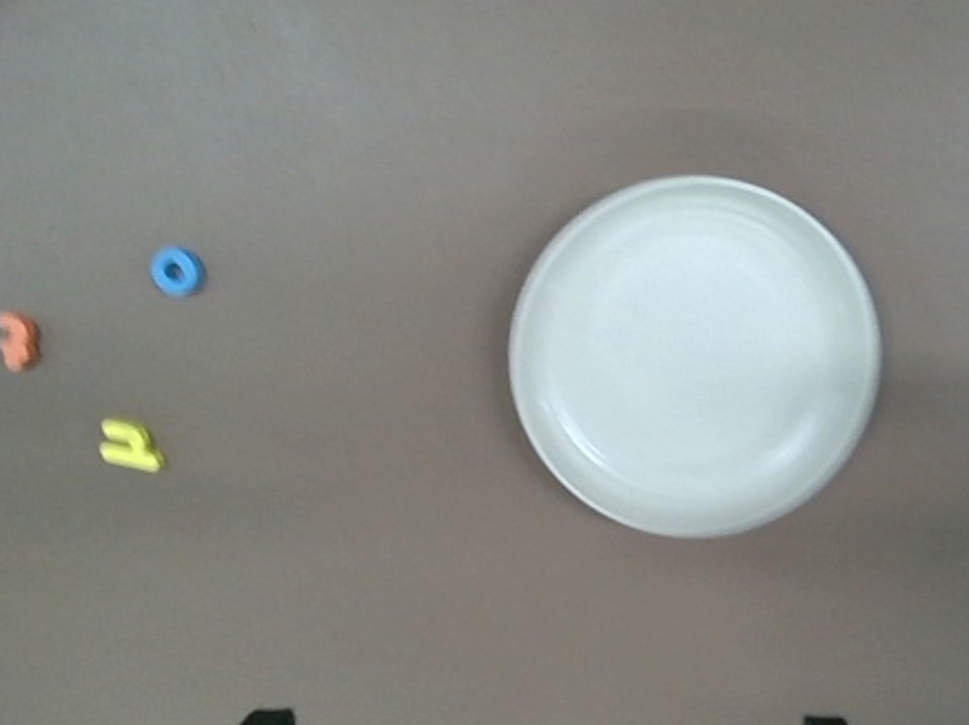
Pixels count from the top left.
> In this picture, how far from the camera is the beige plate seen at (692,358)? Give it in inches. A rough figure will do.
19in.
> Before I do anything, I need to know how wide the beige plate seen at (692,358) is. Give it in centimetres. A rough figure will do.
20cm.
